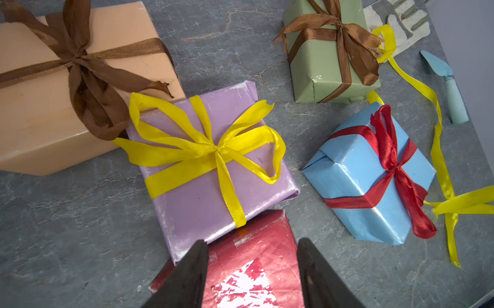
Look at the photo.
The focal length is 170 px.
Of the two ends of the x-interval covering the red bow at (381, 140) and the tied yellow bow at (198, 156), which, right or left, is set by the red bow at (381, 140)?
right
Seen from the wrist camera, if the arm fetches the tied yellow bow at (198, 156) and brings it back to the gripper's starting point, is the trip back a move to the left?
no
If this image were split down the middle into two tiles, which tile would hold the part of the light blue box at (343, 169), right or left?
right
